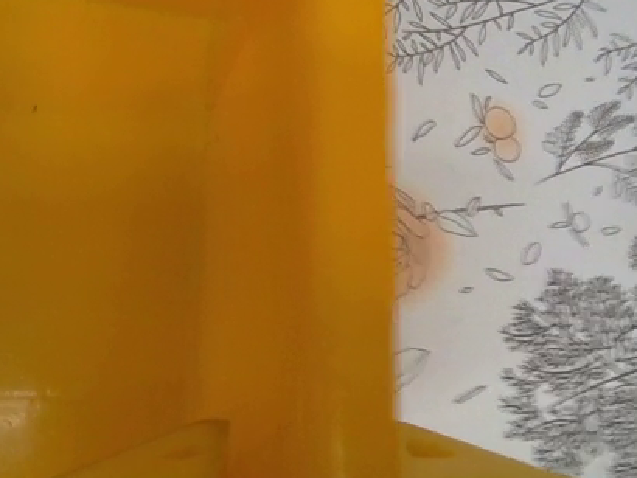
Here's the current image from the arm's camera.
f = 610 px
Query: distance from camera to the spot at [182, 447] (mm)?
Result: 81
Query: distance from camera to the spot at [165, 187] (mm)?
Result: 135
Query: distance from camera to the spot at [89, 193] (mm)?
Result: 129
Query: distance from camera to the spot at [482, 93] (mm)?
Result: 172
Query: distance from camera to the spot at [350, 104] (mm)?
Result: 72
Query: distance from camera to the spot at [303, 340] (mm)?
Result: 69
